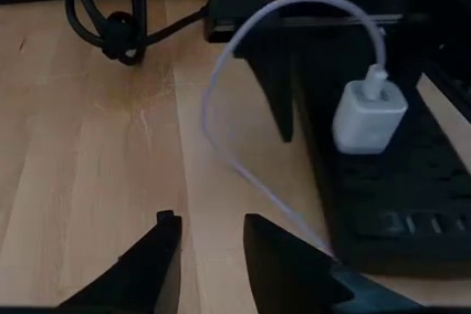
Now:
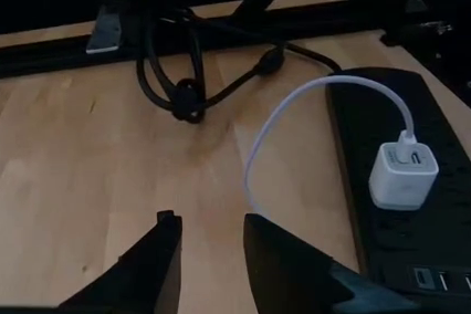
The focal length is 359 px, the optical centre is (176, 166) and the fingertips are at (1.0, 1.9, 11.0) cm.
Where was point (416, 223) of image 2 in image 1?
[380, 167]
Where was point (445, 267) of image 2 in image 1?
[411, 209]
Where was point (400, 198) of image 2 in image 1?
[365, 140]
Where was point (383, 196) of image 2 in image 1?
[347, 139]
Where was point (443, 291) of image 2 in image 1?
[411, 234]
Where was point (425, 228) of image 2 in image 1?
[390, 172]
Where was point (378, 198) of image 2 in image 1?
[342, 142]
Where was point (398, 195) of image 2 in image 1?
[363, 137]
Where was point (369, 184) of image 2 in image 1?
[333, 126]
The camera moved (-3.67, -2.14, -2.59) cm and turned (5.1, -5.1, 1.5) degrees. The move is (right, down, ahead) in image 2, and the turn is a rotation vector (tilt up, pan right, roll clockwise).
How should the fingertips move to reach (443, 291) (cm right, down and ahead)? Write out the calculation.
Same point in image 1: (411, 234)
Lens distortion: too large to triangulate
Estimated depth ~ 22.2 cm
Right of the camera ~ 16.8 cm
Down from the camera ~ 7.8 cm
Offset = (right, down, depth) - fingertips = (16.8, 7.8, 22.2) - (1.0, 1.9, 11.0) = (15.8, 5.9, 11.2) cm
Is that point where the fingertips would close? no
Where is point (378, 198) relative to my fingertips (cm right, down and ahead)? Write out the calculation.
Same point in image 1: (342, 142)
Lens distortion: small
With the camera's turn undone = (342, 142) rotated by (-5.1, 5.1, -1.5) degrees = (382, 169)
Disparity in y = 169 - 198 = -29 px
Pixels from centre = 169 - 166 = 3 px
Depth = (focal length * move down - pixels from centre * move ahead) / disparity = (359 * (-2.14) - 3 * (-2.59)) / (-29) = (-768.26 - (-7.77)) / (-29) = -760.49 / (-29) = 26.2 cm
Right of the camera ~ 14.9 cm
Down from the camera ~ 2.4 cm
Offset = (right, down, depth) - fingertips = (14.9, 2.4, 26.2) - (1.0, 1.9, 11.0) = (13.9, 0.5, 15.2) cm
Is that point where the fingertips would close? no
